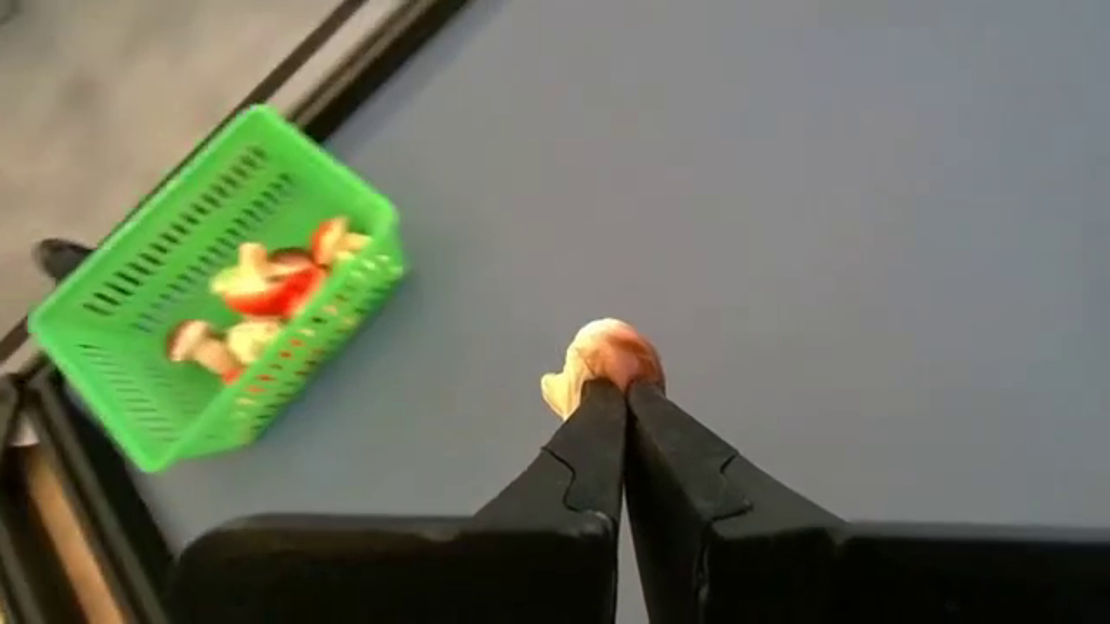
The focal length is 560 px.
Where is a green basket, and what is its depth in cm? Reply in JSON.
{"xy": [261, 184], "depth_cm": 30.8}
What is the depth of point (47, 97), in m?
1.663
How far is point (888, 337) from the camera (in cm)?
24.2
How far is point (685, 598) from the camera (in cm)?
6.2
